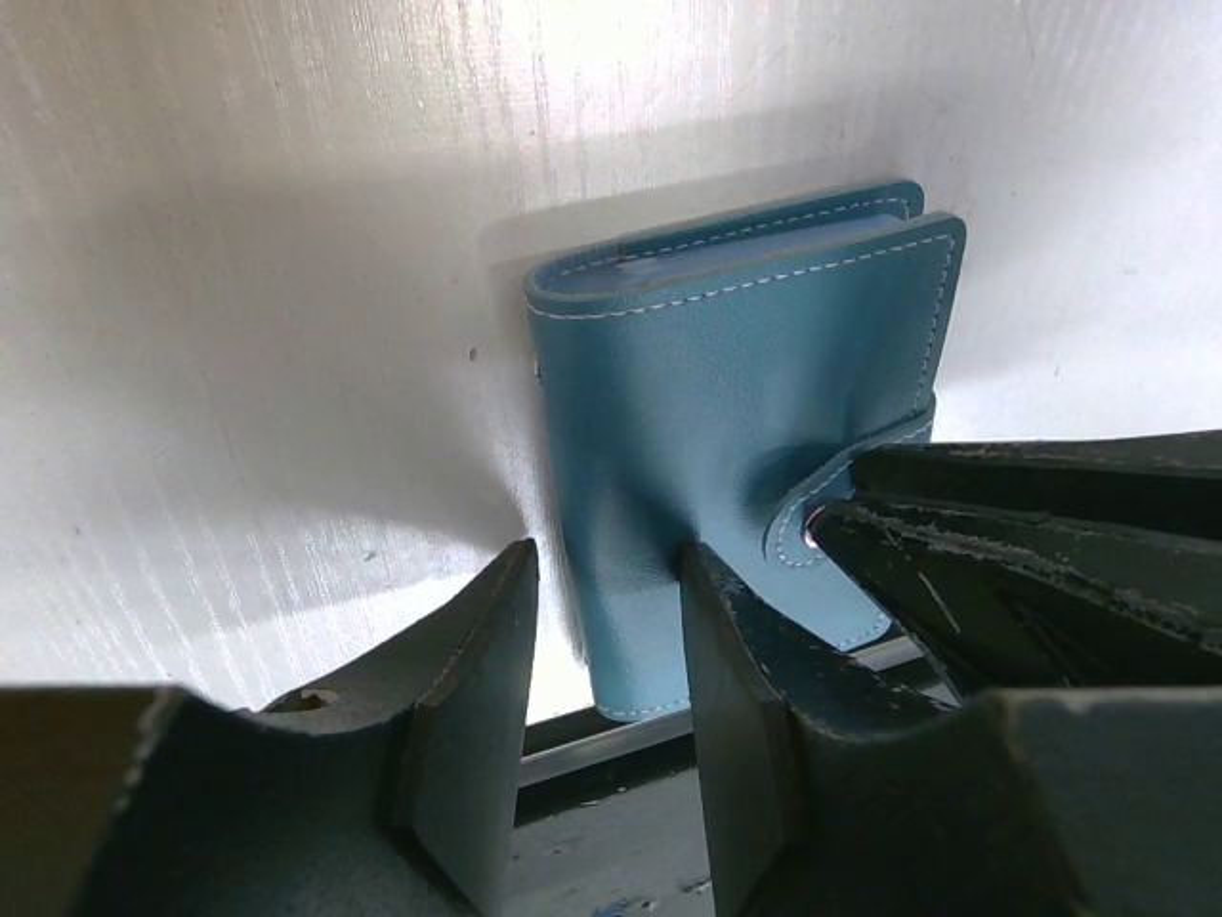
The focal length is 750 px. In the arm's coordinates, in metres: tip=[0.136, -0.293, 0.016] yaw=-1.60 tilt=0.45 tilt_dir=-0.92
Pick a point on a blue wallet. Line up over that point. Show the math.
Blue wallet: pixel (728, 354)
Spot straight below the gripper: (608, 556)
Offset right in the image ≈ 0.020 m
Offset up in the image ≈ 0.044 m
Image right, in the arm's axes = (cos(yaw), sin(yaw)) = (cos(-1.60), sin(-1.60)) = (-0.029, -1.000)
Image up, in the arm's axes = (-sin(yaw), cos(yaw)) = (1.000, -0.029)
Move = offset right × image right + offset up × image up = 0.020 × (-0.029, -1.000) + 0.044 × (1.000, -0.029) = (0.043, -0.021) m
Target = tip + move = (0.136, -0.293) + (0.043, -0.021) = (0.179, -0.314) m
Distance to move = √(0.043² + (-0.021)²) = 0.048 m
Already lined up (within 0.02 m)? 0.048 ≥ 0.02, so no
